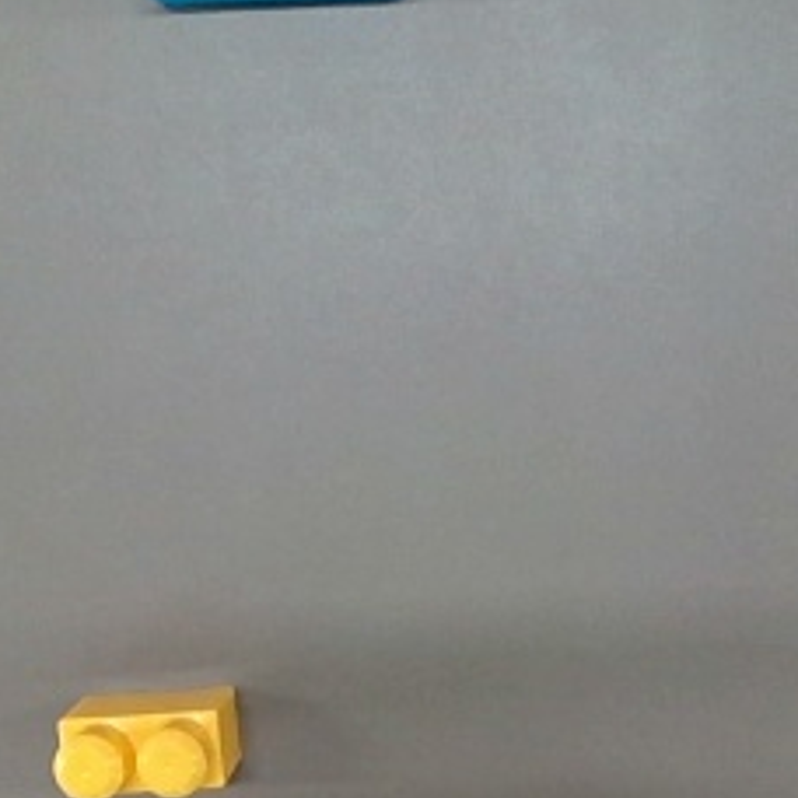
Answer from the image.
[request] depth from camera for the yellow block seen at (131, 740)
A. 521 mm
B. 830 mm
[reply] A
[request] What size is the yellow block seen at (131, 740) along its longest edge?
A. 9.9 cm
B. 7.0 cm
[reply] B
